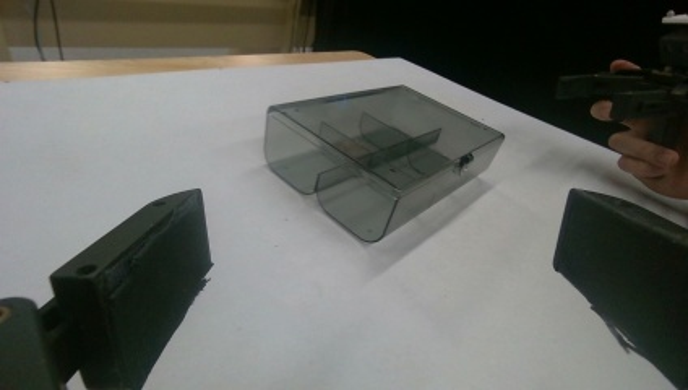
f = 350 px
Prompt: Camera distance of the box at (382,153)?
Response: 29.5 cm from the camera.

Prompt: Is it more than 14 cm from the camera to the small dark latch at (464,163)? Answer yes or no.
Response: yes

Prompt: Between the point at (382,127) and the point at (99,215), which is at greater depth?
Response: My answer is the point at (382,127).

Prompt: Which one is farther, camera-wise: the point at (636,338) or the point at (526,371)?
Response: The point at (526,371), it's more distant.

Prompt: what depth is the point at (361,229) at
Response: I'd estimate 23.4 cm.

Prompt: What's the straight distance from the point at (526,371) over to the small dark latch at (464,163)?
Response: Estimated: 14.4 cm.

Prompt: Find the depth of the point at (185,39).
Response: Estimated at 148.1 cm.

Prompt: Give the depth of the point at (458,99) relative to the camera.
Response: 56.7 cm from the camera.

